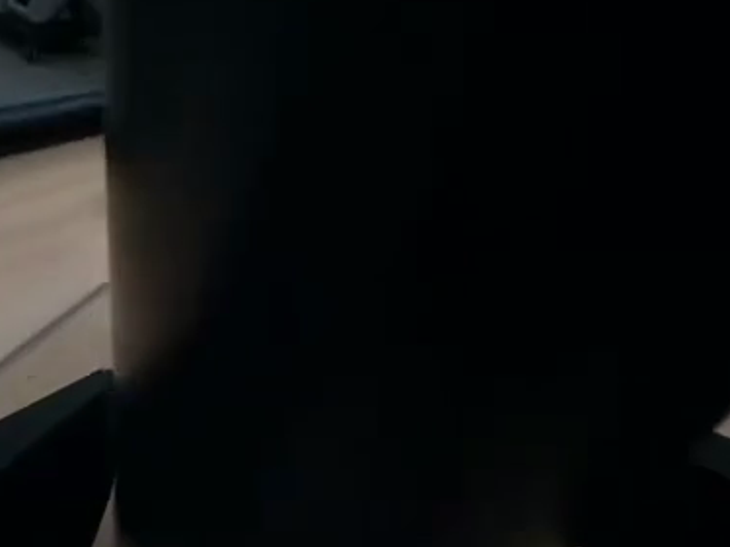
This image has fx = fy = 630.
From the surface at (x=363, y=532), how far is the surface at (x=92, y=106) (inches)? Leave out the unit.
12.7

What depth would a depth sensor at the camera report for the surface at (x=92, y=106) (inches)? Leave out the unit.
13.0

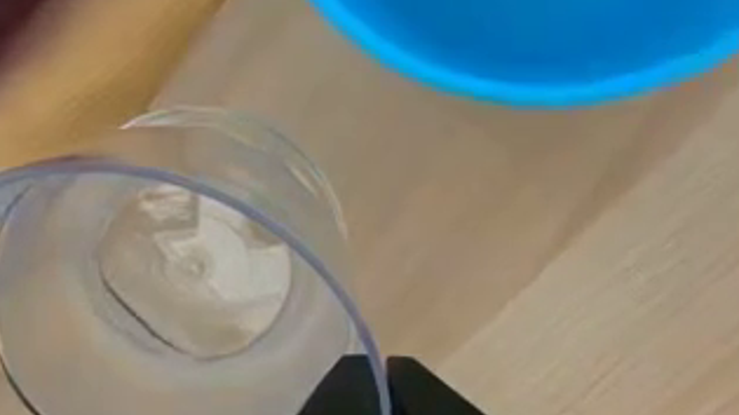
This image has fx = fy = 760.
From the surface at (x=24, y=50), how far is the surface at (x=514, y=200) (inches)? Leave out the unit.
5.9

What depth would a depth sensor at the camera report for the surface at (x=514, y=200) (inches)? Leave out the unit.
7.9

